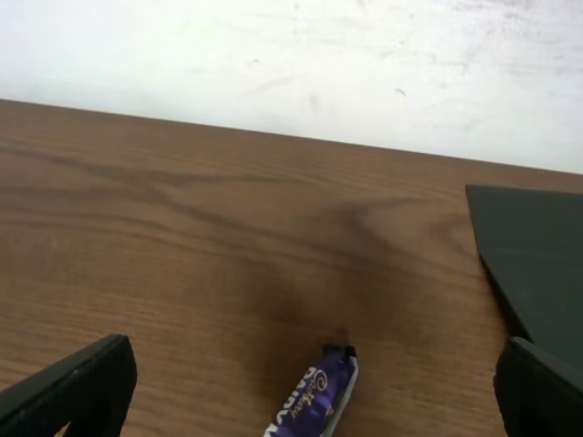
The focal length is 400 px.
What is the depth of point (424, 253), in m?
0.34
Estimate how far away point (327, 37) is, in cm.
37.7
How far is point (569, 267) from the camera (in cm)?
33.5
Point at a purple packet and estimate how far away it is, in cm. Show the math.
Location: (311, 412)
Edges: (298, 385), (340, 414)
Apparent size = √((340 − 298)² + (414 − 385)²) = 51 px
Real size ≈ 3.2 cm
Distance = focal length × real size / apparent size = 400 × 3.2 / 51 = 25.1 cm
